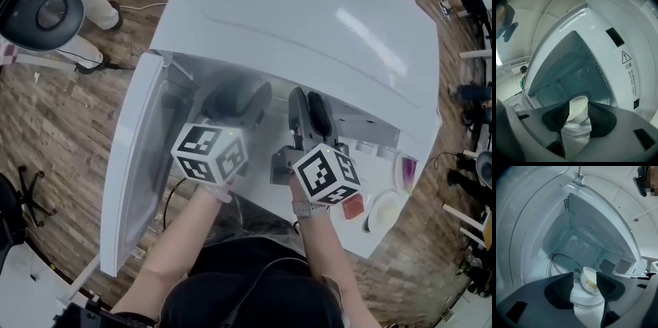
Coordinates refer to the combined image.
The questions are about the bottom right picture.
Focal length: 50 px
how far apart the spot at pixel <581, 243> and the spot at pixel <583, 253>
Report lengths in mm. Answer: ~71 millimetres
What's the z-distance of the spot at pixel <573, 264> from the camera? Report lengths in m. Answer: Depth: 0.250 metres.
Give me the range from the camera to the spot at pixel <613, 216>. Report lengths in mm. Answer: Maybe 66 millimetres.
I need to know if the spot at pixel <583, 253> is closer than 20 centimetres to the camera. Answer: No.
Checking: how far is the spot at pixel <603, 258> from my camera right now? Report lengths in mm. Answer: Roughly 293 millimetres.
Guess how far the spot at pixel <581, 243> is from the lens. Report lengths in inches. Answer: It's about 13.2 inches away.
